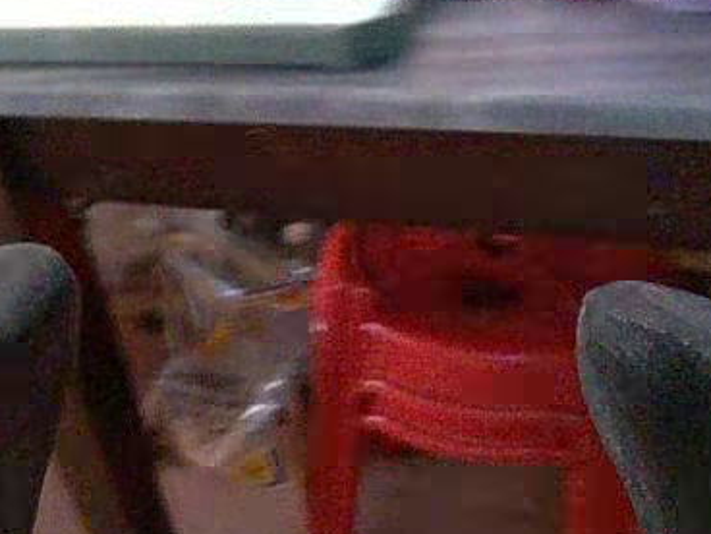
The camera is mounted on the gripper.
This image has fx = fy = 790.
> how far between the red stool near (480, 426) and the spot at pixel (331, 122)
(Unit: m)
0.319 m.
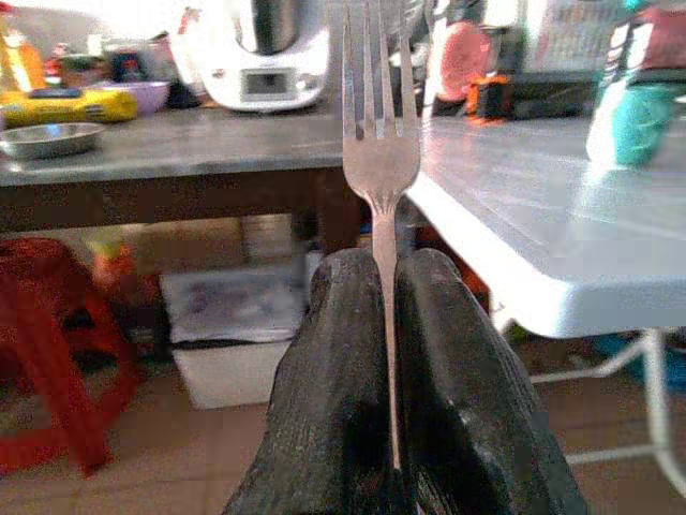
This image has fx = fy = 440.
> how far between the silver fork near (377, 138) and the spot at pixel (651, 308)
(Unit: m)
0.228 m.
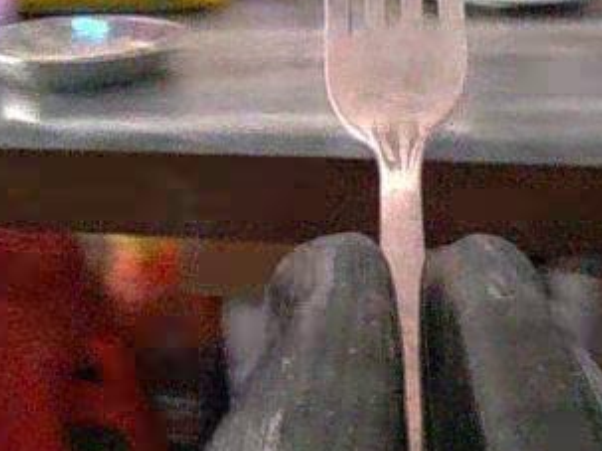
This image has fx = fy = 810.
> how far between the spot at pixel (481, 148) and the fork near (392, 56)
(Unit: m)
0.394 m.
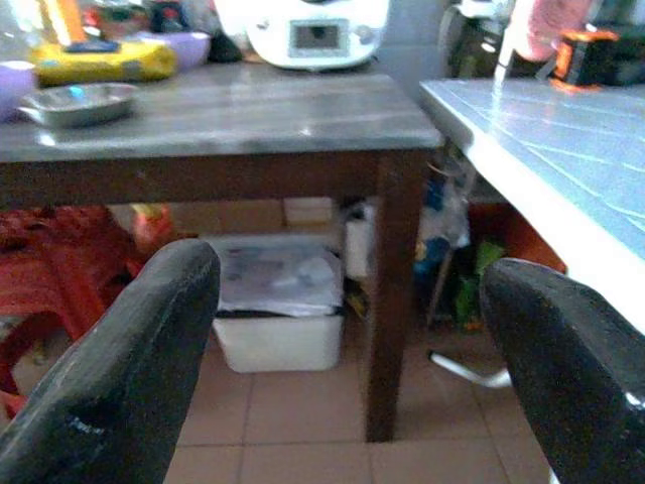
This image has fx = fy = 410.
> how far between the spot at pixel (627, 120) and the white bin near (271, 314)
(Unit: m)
0.715 m.
